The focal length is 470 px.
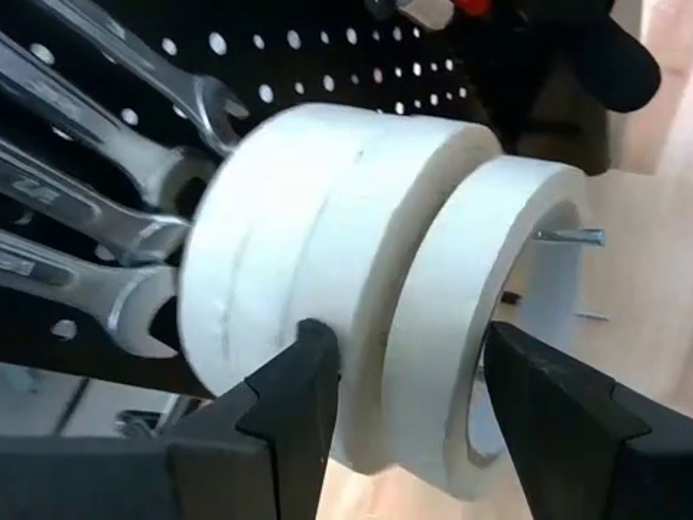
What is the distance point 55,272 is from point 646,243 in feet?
1.160

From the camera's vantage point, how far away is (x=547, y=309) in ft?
0.493

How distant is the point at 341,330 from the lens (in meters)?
0.104

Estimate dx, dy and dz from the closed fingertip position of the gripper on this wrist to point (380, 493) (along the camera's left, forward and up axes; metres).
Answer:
(-0.009, 0.252, -0.162)

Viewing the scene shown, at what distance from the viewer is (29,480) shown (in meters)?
0.037

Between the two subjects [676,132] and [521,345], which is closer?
[521,345]

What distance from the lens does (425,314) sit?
0.330 ft

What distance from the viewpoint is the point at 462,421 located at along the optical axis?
102 mm

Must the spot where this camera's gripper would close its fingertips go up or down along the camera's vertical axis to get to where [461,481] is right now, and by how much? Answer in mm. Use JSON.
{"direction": "down", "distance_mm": 34}

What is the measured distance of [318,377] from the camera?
0.079m

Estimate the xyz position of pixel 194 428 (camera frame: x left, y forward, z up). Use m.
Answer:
(0.019, 0.060, -0.021)

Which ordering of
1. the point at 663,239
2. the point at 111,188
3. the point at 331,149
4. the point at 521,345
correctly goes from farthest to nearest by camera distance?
the point at 663,239
the point at 111,188
the point at 331,149
the point at 521,345

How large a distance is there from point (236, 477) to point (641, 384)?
1.078 feet

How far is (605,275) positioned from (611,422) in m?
0.313

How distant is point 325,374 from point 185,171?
0.088 meters

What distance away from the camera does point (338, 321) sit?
10.4cm

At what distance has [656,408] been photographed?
2.49 inches

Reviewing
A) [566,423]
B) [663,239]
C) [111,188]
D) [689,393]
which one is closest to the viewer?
[566,423]

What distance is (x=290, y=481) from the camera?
2.59 inches

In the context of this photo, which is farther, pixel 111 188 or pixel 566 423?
pixel 111 188

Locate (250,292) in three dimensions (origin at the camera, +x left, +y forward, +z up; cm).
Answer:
(2.3, 11.7, -0.8)

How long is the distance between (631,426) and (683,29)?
44.6 cm

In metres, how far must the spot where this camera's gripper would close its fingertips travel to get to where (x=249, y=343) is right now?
0.044

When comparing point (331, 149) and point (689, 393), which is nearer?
point (331, 149)

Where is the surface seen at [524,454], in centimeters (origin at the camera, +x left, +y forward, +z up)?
(-3.3, 8.3, -3.6)

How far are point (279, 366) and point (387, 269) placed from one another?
0.035 m

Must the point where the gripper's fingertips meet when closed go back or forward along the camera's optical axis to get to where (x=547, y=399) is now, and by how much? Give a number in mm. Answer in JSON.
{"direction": "back", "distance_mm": 34}
